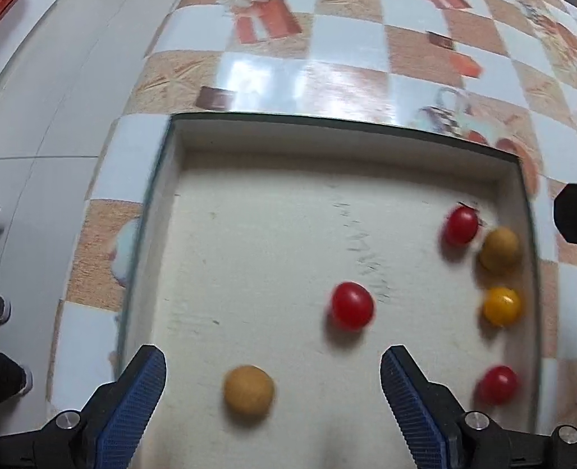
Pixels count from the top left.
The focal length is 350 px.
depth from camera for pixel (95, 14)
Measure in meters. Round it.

About 1.10 m

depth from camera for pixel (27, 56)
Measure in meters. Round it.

About 1.03 m

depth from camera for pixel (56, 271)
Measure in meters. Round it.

About 0.76 m

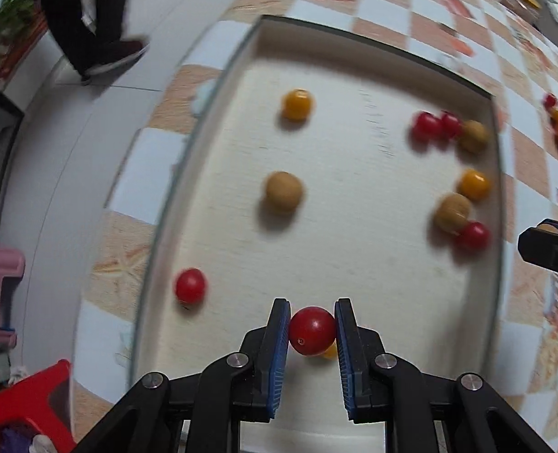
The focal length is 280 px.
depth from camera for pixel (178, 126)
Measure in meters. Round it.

About 0.18 m

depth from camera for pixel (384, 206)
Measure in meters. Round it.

About 0.17 m

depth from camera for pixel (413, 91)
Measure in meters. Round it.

About 0.20 m

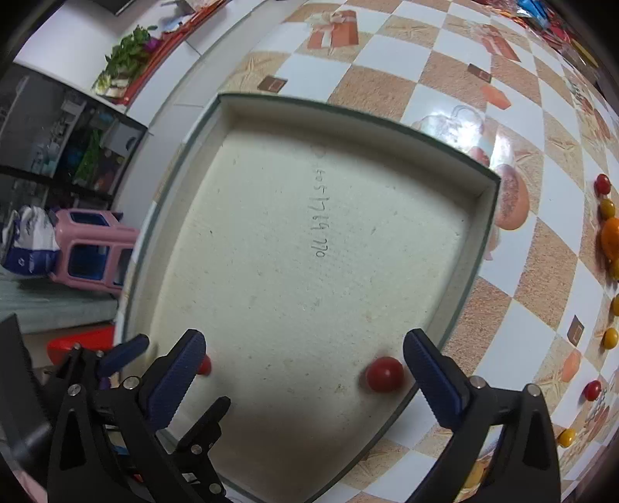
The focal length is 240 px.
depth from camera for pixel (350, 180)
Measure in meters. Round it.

About 0.15 m

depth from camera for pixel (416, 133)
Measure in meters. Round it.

About 0.11 m

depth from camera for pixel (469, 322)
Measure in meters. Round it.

About 0.12 m

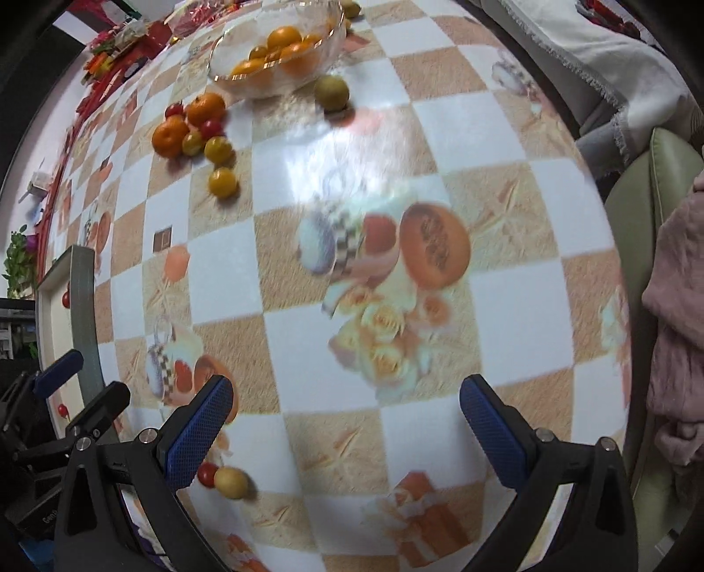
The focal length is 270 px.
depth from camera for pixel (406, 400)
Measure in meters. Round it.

About 0.14 m

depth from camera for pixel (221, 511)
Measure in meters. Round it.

About 0.16 m

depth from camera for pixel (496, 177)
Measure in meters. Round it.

About 0.14 m

